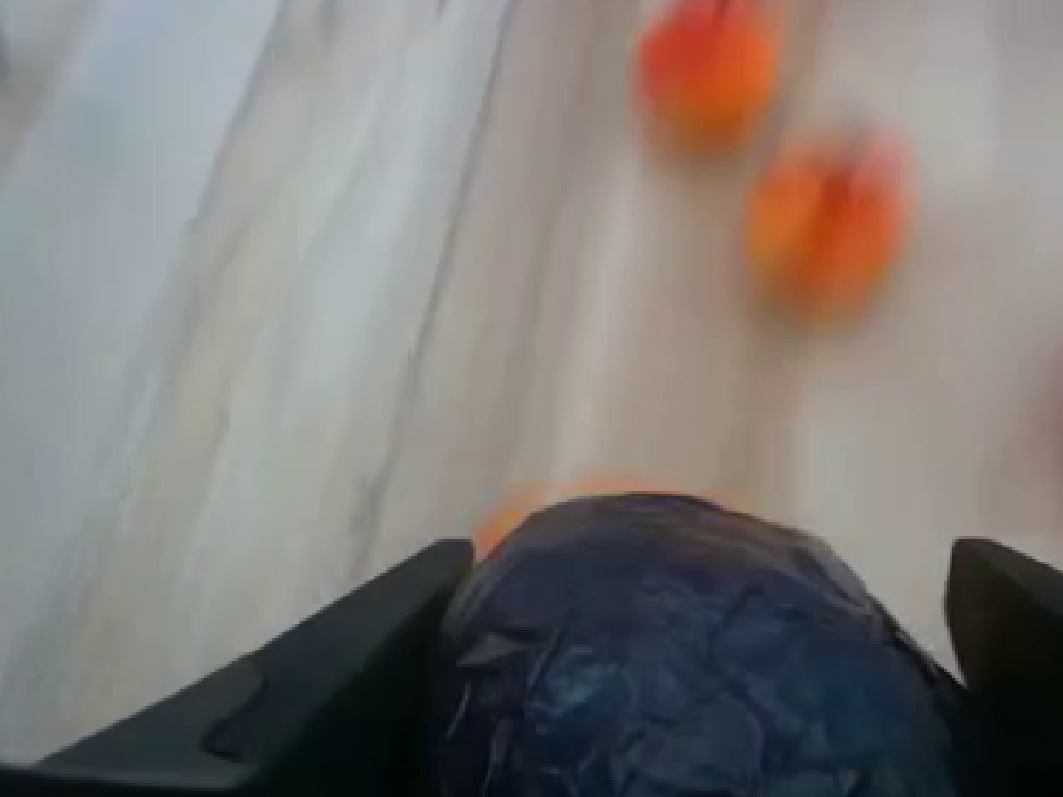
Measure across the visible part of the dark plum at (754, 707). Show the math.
Real size: about 4.7 cm
Endpoints: (432, 707), (962, 707)
Size in the image = 962 - 432 = 530 px
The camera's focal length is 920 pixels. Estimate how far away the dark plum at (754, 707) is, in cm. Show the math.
Depth = focal length * real size / size in the image = 920 * 4.7 / 530 = 8.2 cm
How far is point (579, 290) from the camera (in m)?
0.19
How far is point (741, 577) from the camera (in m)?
0.09
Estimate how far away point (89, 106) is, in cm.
20.8
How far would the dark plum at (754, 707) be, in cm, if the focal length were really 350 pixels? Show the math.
Depth = focal length * real size / size in the image = 350 * 4.7 / 530 = 3.1 cm
